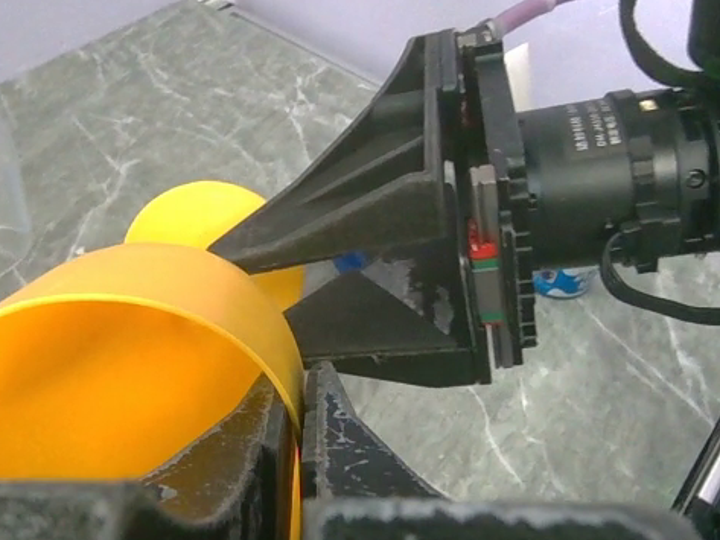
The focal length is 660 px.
Operator: Please compute the straight-line distance between the surface at (474,359) and the surface at (436,35). A rough figure will do.
Robot: about 119mm
Operator: Please compute the straight-line distance between the surface at (708,244) and the surface at (381,110). A rough figure will do.
Robot: about 114mm
Operator: Please compute the straight-line distance between the surface at (519,341) and the surface at (580,379). A rough figure will do.
Robot: about 281mm
Operator: Is the surface at (474,359) more remote from the camera than the surface at (678,466)? (yes/no)
Robot: no
Operator: Distance of the surface at (436,35) from camera < 400mm? (yes/no)
Robot: yes
Operator: Which lies at the greater depth: the surface at (580,379) or the surface at (519,341)?
Robot: the surface at (580,379)
